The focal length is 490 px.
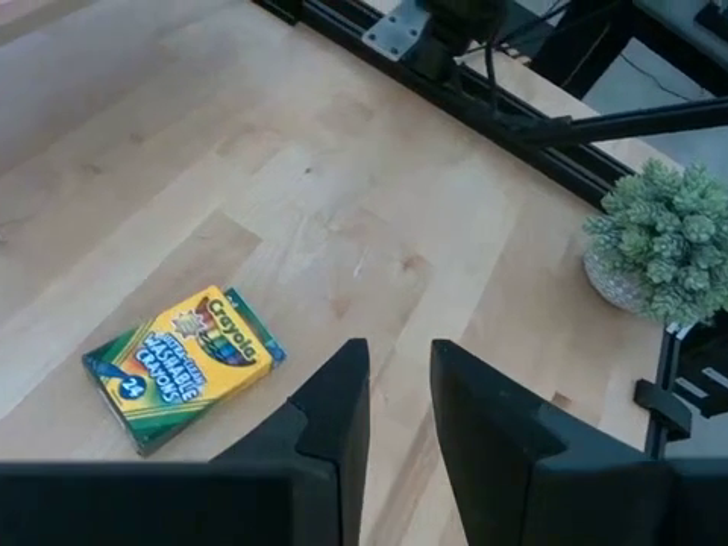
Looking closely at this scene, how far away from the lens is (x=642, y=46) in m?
0.821

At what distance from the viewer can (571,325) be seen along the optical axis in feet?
1.534

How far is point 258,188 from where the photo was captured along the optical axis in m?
0.440

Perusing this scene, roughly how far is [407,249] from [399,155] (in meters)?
0.119

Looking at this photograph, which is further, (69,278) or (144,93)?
(144,93)

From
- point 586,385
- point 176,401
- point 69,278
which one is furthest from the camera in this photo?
point 586,385

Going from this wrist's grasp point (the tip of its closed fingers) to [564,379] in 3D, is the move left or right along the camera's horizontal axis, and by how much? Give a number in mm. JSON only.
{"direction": "right", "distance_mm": 169}

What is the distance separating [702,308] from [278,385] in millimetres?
353

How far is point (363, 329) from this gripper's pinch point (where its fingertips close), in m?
0.292

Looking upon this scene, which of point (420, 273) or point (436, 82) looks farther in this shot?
point (436, 82)

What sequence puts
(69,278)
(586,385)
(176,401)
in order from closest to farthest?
1. (176,401)
2. (69,278)
3. (586,385)

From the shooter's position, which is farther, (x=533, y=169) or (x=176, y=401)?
(x=533, y=169)

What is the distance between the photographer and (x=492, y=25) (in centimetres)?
51.6

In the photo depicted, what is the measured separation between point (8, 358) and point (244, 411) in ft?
0.511

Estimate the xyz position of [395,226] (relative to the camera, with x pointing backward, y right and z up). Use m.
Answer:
(-0.465, 0.029, 0.043)

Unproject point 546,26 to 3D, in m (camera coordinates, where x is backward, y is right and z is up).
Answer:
(-0.870, 0.323, 0.436)

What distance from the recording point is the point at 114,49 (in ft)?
1.549

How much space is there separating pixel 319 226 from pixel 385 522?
24.3 centimetres

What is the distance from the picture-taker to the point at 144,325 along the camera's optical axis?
323mm

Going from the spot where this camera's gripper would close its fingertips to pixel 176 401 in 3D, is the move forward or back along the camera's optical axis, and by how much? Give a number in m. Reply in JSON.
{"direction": "forward", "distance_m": 0.193}

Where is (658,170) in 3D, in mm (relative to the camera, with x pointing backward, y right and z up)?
(-440, 263, 91)

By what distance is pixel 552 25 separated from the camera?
0.867 metres

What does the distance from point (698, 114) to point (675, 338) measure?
0.220m

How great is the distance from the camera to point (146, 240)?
382 millimetres

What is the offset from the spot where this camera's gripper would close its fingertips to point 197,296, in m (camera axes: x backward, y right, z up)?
(-0.235, -0.126, 0.003)

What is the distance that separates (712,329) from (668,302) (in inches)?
10.88

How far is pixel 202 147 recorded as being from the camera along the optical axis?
444 millimetres
